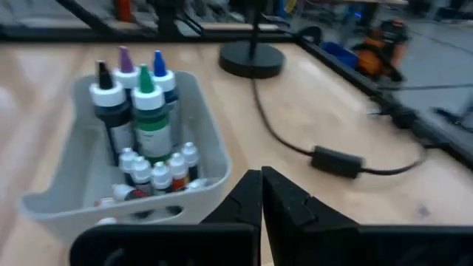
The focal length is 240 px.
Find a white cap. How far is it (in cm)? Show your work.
Location: (161, 181)
Opposite edges: (161, 162), (161, 189)
Size in pixels = 189 - 162 = 27 px
True size: about 2.6 cm
Depth = focal length * true size / size in pixels = 240 * 2.6 / 27 = 23.1 cm
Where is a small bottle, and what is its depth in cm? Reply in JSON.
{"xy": [189, 150], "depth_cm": 24.4}
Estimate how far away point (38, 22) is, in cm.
58.2
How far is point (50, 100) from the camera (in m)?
0.369
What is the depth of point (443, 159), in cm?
35.0
